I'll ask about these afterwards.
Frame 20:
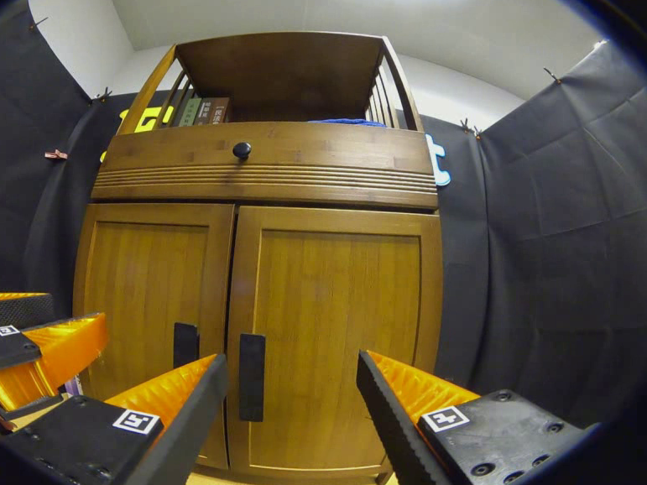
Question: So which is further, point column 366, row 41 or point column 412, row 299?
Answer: point column 366, row 41

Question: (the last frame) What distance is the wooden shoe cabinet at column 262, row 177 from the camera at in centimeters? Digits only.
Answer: 35.0

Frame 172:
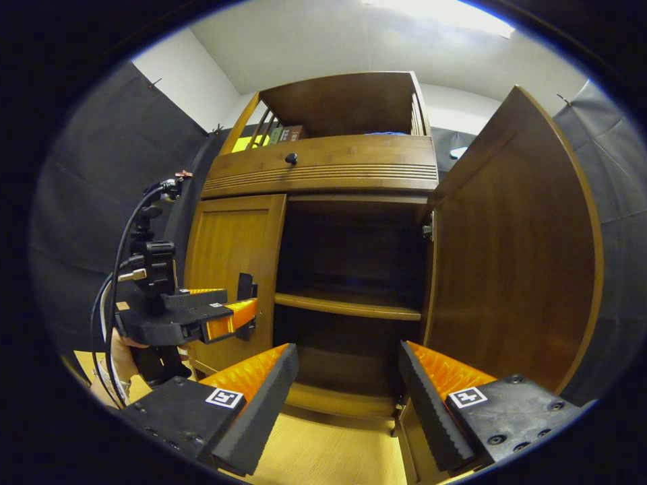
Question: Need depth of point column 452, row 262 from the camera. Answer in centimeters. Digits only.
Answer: 23.0

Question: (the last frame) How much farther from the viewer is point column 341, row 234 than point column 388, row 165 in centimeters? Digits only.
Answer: 32.9

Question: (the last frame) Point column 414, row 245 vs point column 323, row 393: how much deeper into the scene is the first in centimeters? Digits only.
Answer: 22.5

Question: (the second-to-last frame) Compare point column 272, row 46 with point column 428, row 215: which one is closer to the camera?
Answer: point column 428, row 215

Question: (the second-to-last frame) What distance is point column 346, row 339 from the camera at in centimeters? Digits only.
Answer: 31.6

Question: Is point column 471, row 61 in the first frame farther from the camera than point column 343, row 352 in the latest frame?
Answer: Yes

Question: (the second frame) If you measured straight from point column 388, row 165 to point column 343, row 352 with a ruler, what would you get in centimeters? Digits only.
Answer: 64.4

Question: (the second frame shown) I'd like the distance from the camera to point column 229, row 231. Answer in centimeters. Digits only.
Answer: 44.1

